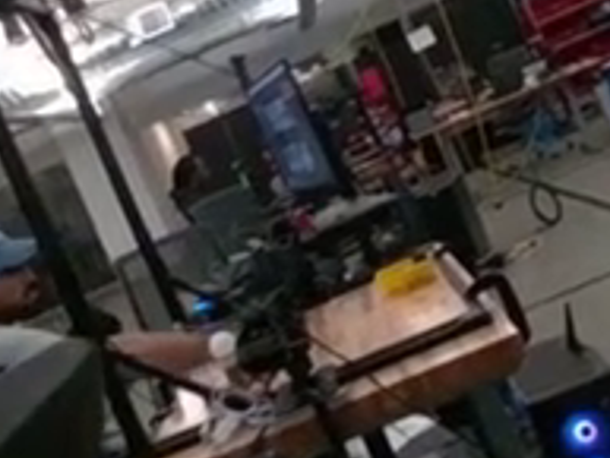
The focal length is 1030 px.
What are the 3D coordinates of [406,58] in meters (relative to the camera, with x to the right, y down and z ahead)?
(0.561, -0.956, 5.713)

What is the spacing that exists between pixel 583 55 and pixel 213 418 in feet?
14.193

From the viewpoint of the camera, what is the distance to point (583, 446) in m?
2.532

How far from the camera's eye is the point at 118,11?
542.6 cm

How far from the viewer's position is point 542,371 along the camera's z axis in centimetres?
276.1

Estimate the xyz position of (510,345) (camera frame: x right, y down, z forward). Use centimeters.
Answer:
(36.8, 20.8, 185.3)

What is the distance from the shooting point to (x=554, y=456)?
2535 millimetres

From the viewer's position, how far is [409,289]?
91.59 inches

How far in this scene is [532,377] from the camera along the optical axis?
2735 millimetres

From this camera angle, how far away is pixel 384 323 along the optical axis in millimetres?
2117

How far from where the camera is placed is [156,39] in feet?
17.908

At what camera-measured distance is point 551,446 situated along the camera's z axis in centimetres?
253.5

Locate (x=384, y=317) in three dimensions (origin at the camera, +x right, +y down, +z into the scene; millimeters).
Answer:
(166, 184, 2174)
